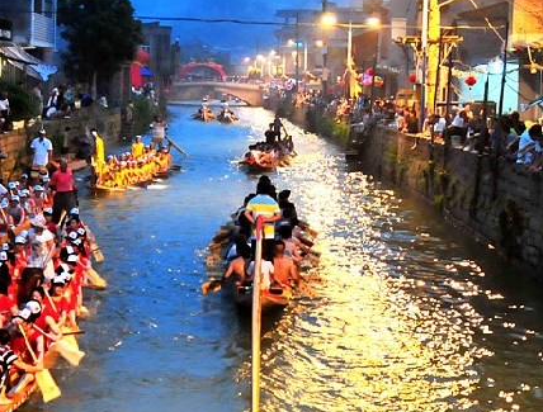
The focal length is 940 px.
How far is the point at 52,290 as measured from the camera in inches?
545

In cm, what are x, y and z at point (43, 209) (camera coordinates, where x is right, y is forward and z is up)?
(-508, 2076, -9)

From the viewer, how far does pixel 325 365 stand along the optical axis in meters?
13.8

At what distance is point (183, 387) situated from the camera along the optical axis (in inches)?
494

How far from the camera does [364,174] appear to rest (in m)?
41.2

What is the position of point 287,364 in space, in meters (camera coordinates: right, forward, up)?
(0.22, 13.74, -2.28)

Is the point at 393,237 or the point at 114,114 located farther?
the point at 114,114

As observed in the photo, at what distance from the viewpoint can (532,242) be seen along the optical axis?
1993cm

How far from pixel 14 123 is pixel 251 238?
17.2m

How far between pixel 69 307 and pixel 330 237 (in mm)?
11257

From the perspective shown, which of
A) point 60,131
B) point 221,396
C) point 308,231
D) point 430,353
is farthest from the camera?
point 60,131

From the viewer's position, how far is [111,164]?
31.9 metres

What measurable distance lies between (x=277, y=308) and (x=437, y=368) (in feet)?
11.3

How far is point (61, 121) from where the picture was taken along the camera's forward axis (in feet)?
125

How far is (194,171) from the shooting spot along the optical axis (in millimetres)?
39581

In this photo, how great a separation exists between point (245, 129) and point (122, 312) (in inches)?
2311

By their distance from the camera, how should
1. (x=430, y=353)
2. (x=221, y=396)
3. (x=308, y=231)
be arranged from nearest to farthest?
1. (x=221, y=396)
2. (x=430, y=353)
3. (x=308, y=231)

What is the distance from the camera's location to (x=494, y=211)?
23.0 meters

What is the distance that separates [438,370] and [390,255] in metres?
8.78

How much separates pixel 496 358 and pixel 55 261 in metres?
6.94

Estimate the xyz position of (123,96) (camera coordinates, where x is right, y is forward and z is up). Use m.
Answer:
(-11.12, 69.90, 8.20)

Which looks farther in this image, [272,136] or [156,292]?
[272,136]

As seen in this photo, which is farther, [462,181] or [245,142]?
[245,142]
